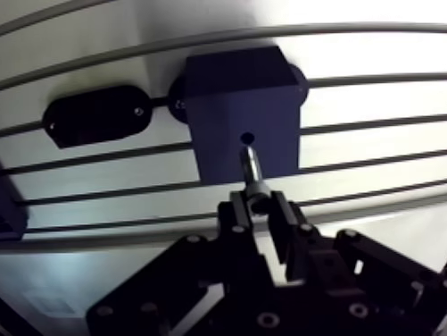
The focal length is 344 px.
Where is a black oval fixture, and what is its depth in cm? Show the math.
Position in the image: (95, 116)
Opposite edges: (92, 90), (103, 141)
Size in pixels = √((103 − 92)² + (141 − 90)²) = 52 px
Physical size ≈ 4.5 cm
Distance from the camera = focal length × physical size / size in pixels = 344 × 4.5 / 52 = 29.8 cm
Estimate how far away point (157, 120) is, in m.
0.30
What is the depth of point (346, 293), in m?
0.09
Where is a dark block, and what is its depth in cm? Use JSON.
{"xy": [224, 94], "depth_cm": 20.8}
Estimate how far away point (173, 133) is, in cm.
31.2
